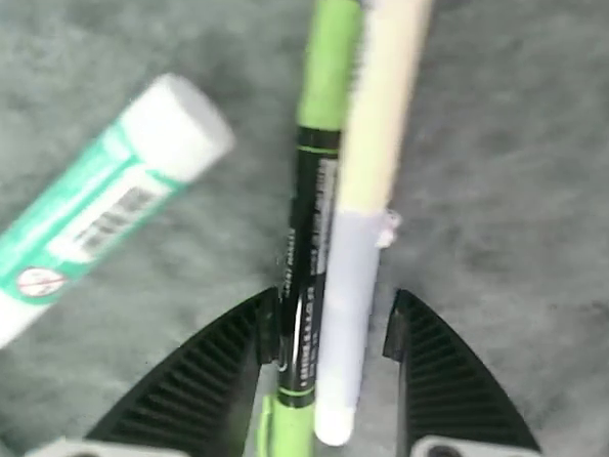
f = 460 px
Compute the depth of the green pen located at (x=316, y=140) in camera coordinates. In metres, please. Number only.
0.108
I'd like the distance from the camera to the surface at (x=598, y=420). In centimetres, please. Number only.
13.5
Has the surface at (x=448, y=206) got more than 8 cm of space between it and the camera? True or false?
true
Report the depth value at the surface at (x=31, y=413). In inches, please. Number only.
6.0
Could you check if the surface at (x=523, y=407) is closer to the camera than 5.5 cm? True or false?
false
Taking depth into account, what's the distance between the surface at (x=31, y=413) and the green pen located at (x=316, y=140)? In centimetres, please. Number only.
13.1
